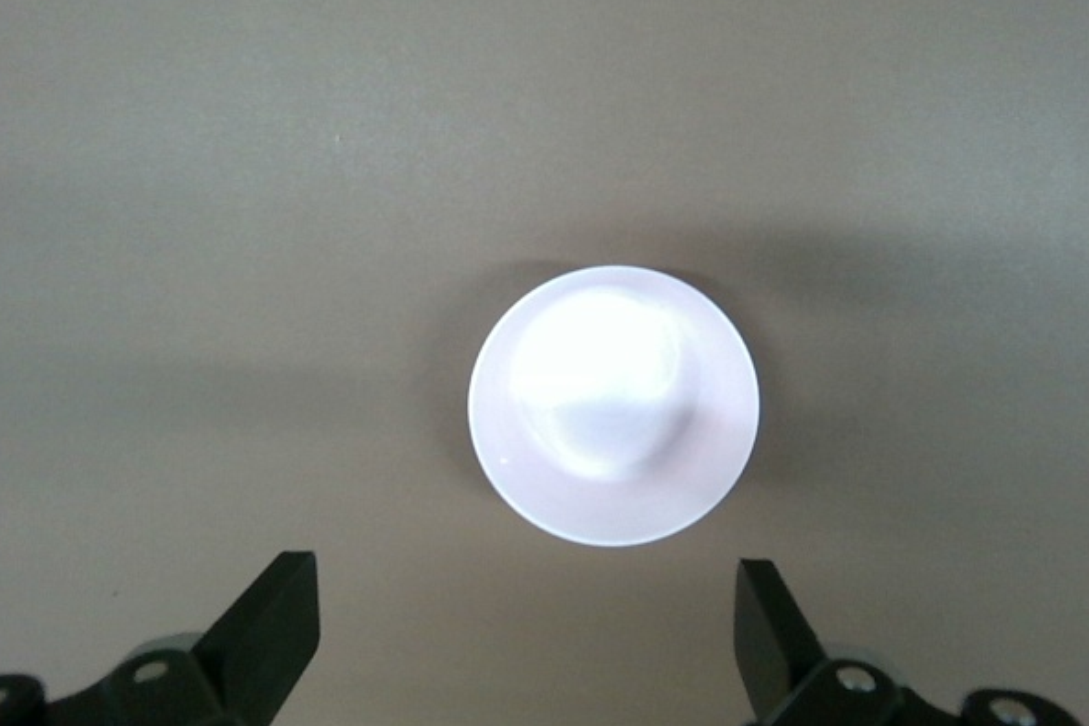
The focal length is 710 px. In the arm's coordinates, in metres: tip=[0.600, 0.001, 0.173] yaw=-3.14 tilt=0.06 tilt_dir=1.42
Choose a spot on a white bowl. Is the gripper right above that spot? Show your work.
White bowl: pixel (616, 404)
Where the gripper would land: (553, 413)
Error right in the image: about 0.029 m
Error up in the image: about 0.003 m
Image right, in the arm's axes = (cos(yaw), sin(yaw)) = (cos(-3.14), sin(-3.14)) = (-1.000, -0.002)
Image up, in the arm's axes = (-sin(yaw), cos(yaw)) = (0.002, -1.000)
Move = error right * image right + error up * image up = 0.029 * (-1.000, -0.002) + 0.003 * (0.002, -1.000) = (-0.029, -0.003) m
Target = tip + move = (0.600, 0.001) + (-0.029, -0.003) = (0.571, -0.002) m
Distance to move = sqrt((-0.029)^2 + (-0.003)^2) = 0.029 m
Lined up (within 0.02 m)? 0.029 >= 0.02, so no
